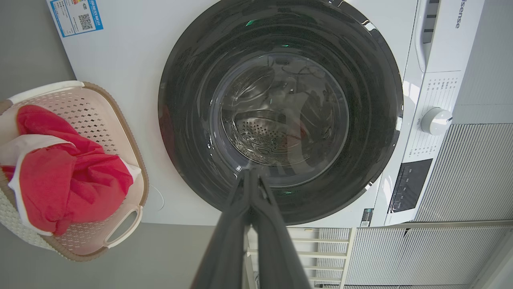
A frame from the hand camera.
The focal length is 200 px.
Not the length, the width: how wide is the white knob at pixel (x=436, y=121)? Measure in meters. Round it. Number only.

0.05

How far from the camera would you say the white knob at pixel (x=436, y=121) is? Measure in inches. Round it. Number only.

14

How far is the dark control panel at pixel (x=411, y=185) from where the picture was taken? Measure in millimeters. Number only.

425

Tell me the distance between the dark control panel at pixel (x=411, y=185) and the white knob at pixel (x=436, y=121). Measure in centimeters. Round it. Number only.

16

